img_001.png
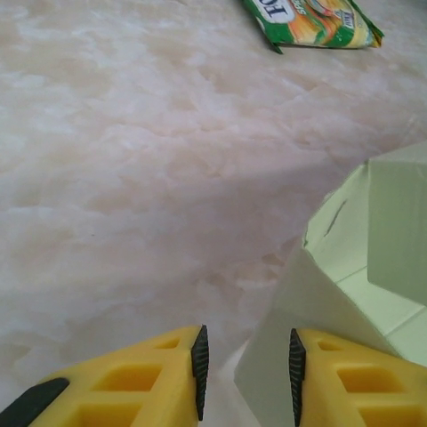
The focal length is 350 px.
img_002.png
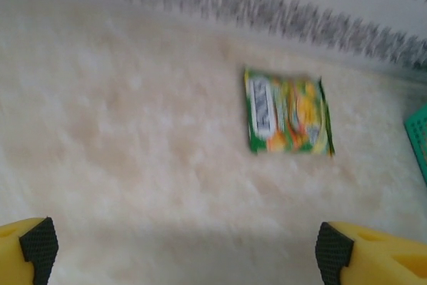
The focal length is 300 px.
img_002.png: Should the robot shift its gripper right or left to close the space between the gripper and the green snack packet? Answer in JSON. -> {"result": "right"}
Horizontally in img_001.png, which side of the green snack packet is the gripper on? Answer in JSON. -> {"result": "left"}
